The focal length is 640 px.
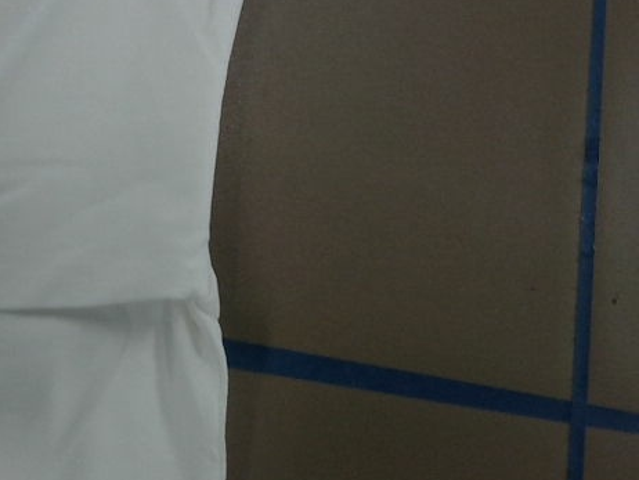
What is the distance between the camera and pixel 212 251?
224 mm

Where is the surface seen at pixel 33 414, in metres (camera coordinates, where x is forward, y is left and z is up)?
(0.187, 0.085, -0.052)

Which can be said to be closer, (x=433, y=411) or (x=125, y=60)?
(x=125, y=60)

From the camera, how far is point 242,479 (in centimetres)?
21.9

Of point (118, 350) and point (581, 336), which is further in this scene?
point (581, 336)

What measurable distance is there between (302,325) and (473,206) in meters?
0.100

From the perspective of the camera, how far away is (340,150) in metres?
0.256

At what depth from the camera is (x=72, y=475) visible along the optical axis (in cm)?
19.1

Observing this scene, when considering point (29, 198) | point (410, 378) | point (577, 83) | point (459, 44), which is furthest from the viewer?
point (577, 83)

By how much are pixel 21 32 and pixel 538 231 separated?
23.2 centimetres

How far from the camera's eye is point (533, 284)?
298 mm

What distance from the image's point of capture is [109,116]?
210 mm

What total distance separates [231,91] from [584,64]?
7.88 inches

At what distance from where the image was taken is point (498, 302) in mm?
287

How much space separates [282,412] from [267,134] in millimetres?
102

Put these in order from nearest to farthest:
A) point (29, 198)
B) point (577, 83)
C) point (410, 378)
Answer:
point (29, 198) < point (410, 378) < point (577, 83)

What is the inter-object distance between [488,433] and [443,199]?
101 millimetres

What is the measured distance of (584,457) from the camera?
0.300m

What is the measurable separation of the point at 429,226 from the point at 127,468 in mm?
151

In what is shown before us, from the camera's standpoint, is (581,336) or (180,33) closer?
(180,33)

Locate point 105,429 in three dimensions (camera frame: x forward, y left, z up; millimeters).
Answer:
(198, 67, -59)

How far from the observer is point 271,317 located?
23.2 cm

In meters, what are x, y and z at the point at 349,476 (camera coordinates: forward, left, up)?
(0.240, -0.011, -0.088)
